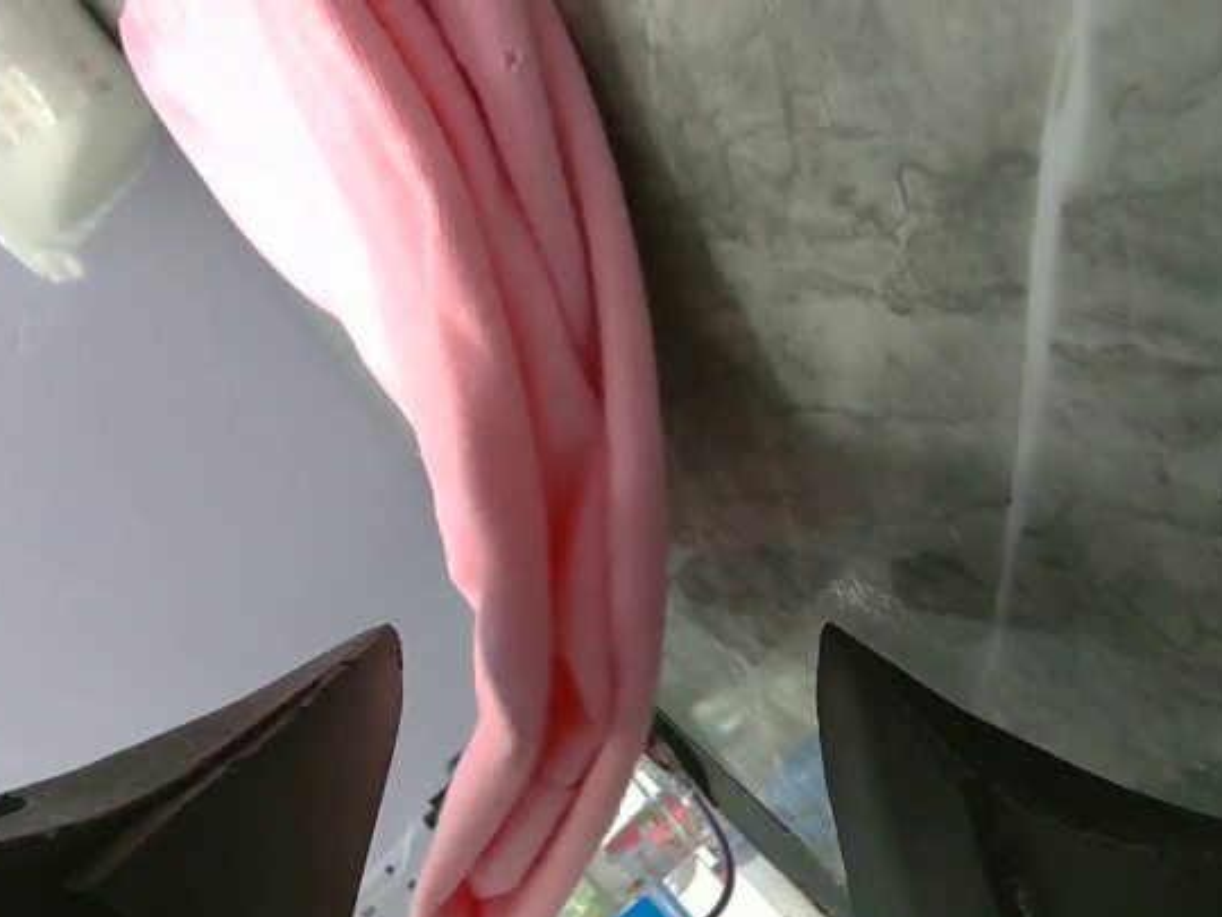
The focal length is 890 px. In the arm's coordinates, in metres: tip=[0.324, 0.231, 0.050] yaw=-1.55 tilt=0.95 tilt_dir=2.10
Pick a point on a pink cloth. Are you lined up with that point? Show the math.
Pink cloth: at (406, 152)
Spot straight below the gripper: (768, 517)
Gap right in the picture ≈ -0.046 m
Gap up in the picture ≈ 0.068 m
Picture right, in the arm's axes = (cos(yaw), sin(yaw)) = (cos(-1.55), sin(-1.55)) = (0.021, -1.000)
Picture up, in the arm's axes = (-sin(yaw), cos(yaw)) = (1.000, 0.021)
Move = gap right × picture right + gap up × picture up = -0.046 × (0.021, -1.000) + 0.068 × (1.000, 0.021) = (0.067, 0.047) m
Target = tip + move = (0.324, 0.231) + (0.067, 0.047) = (0.391, 0.278) m
Length of the move = √(0.067² + 0.047²) = 0.082 m
Lined up (within 0.02 m)? 0.082 ≥ 0.02, so no
